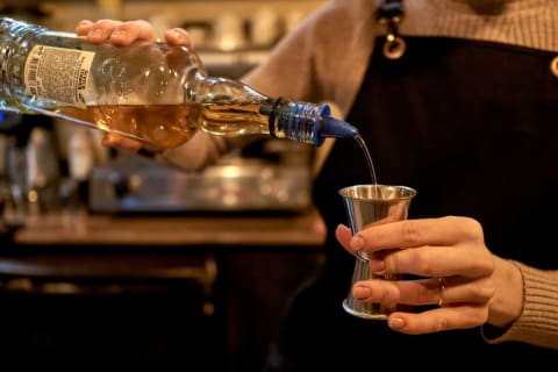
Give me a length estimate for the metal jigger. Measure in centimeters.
Around 10.7 cm.
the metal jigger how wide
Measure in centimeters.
Around 4.3 cm.
